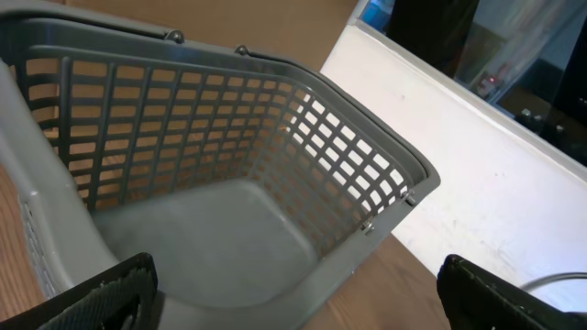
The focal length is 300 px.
Robot, how far forward along the gripper's pointing direction is the grey basket near [229, 137] from your fingertips? (in inches) Along where the gripper points, the separation between its tips and the grey basket near [229, 137] is 15.2 inches.
Where is the grey basket near [229, 137] left-right relative to the gripper fingers, and how far? (in inches) Compared with the fingertips, the grey basket near [229, 137] sits off to the side by 4.2 inches left.
